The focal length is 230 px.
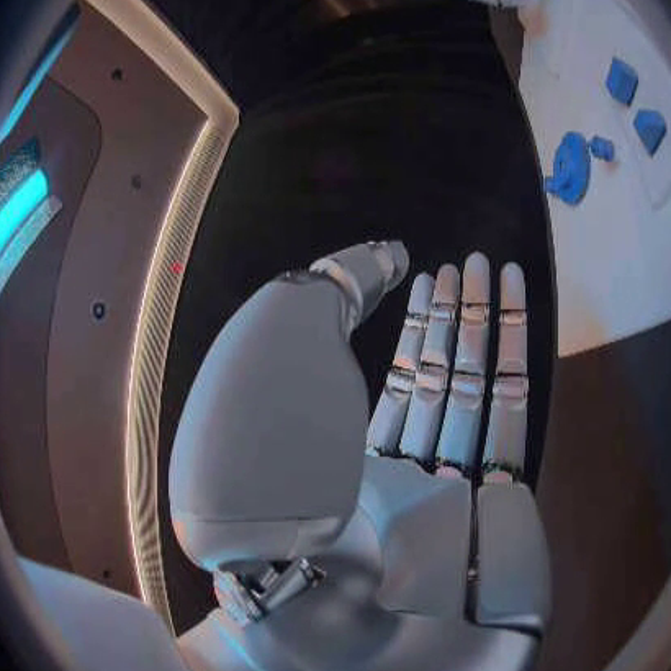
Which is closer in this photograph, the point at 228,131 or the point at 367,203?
the point at 367,203

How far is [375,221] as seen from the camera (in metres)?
0.680

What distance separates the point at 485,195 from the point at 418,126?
0.351 meters

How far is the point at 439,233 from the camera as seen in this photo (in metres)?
0.586

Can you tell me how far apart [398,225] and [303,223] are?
0.368 m

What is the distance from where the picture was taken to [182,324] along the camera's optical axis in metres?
1.100

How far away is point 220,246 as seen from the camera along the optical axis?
1039 millimetres

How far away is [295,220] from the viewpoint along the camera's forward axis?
83.1cm

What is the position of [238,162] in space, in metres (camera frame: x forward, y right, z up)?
(1.133, -0.615, 0.840)

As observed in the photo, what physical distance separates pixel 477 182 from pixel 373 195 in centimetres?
35.2

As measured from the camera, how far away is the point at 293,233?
82.2cm

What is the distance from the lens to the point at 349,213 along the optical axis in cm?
72.8

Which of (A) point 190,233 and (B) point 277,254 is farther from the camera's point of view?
(A) point 190,233

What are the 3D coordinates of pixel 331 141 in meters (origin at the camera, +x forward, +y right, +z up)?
(0.824, -0.029, 0.677)

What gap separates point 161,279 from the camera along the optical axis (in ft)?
3.569

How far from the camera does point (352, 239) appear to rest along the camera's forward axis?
0.705 metres

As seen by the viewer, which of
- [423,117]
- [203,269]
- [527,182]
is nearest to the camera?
[527,182]

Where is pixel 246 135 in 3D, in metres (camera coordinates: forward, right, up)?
(1.174, -0.613, 1.054)

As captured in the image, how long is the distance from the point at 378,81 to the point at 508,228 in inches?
33.06

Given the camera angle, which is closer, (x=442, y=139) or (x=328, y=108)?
(x=442, y=139)

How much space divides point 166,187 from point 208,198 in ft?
0.977

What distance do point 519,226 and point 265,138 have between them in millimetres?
1294

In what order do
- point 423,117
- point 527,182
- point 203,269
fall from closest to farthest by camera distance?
point 527,182 < point 423,117 < point 203,269
